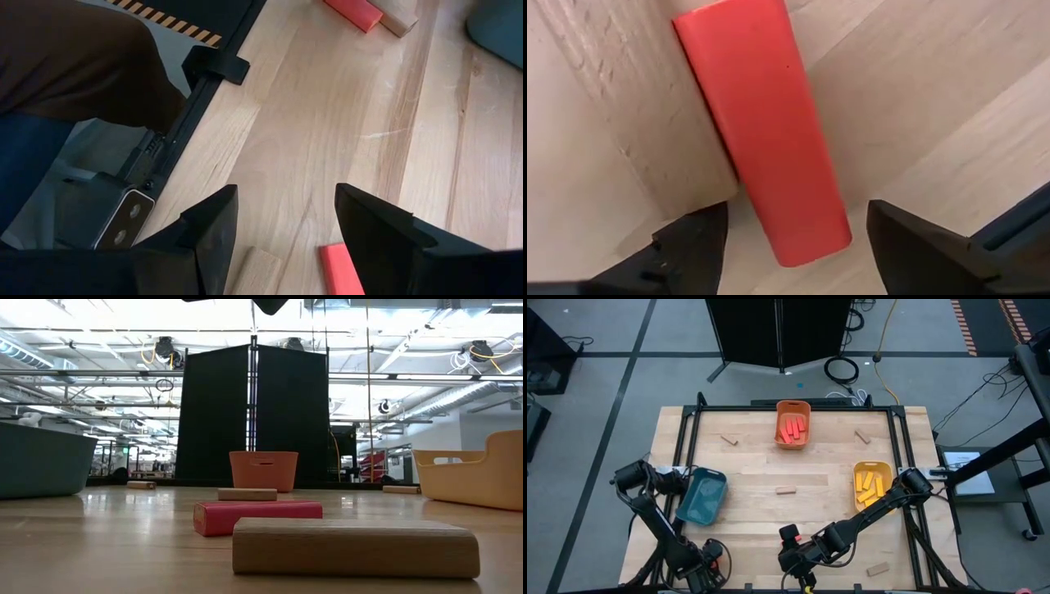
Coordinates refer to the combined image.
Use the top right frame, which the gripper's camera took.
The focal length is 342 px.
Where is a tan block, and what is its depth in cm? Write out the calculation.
Location: (598, 60)
Edge pixels: (591, 98), (680, 48)
Size in pixels = √((680 - 591)² + (98 - 48)²) = 102 px
Physical size ≈ 2.4 cm
Distance from the camera = focal length · physical size / size in pixels = 342 · 2.4 / 102 = 8.0 cm
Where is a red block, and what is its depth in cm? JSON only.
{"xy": [764, 122], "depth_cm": 7.8}
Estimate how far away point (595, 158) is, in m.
0.087
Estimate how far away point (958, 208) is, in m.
0.112
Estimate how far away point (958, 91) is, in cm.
9.5
